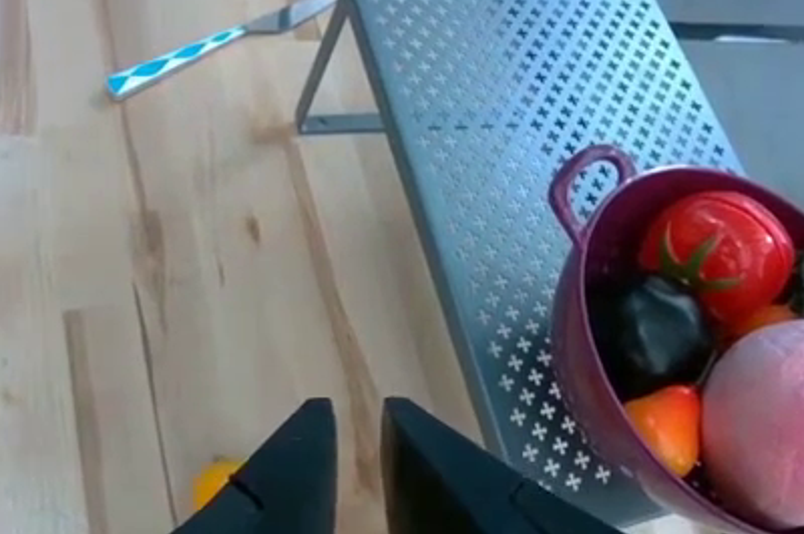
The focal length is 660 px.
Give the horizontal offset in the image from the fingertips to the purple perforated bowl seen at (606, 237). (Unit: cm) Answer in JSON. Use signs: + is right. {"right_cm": 10.8}
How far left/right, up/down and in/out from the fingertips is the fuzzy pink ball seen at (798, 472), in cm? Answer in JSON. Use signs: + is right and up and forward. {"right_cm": 14.2, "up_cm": -6.0, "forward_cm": 7.7}
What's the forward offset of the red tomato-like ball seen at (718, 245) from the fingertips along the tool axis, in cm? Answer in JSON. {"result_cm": 14.9}
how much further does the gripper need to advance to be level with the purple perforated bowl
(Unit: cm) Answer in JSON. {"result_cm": 16.3}
